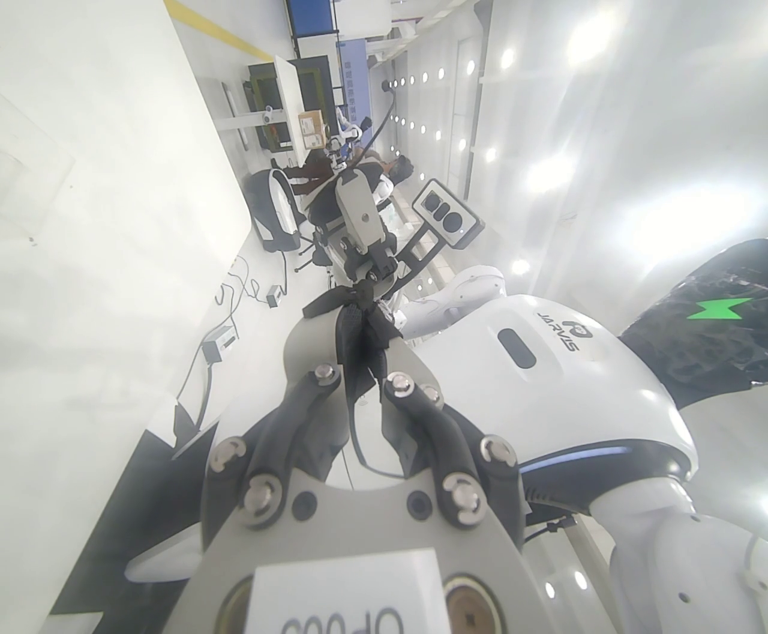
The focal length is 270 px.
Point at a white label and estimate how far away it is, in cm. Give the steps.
Location: (390, 593)
Edges: (252, 591), (442, 591)
Size in the image = 442 - 252 = 190 px
Actual size ≈ 3.4 cm
Depth = focal length · actual size / size in the image = 270 · 3.4 / 190 = 4.8 cm
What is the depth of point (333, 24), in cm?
448.1
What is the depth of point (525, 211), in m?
4.560
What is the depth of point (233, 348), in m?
1.797
